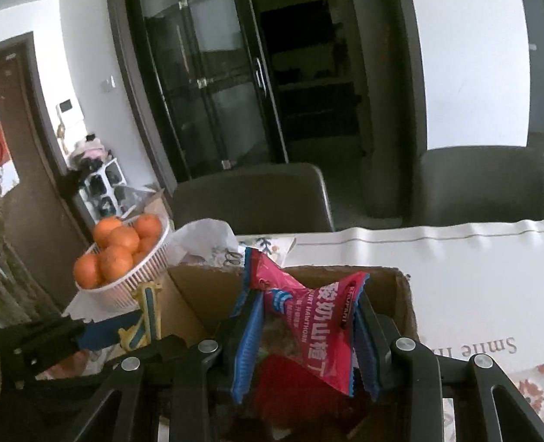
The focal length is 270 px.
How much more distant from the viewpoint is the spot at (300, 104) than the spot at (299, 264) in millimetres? 1345 mm
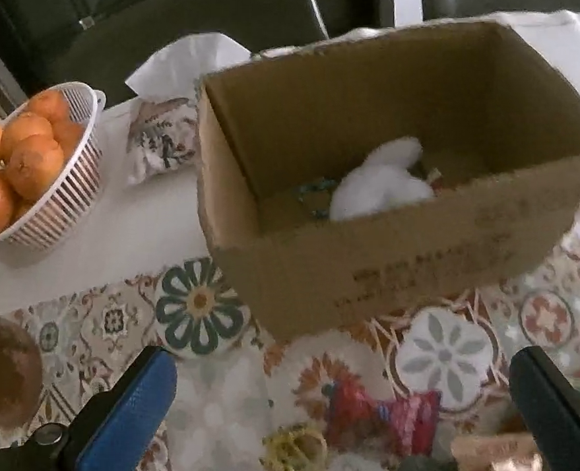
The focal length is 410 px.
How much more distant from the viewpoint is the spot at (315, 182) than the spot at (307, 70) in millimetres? 99 mm
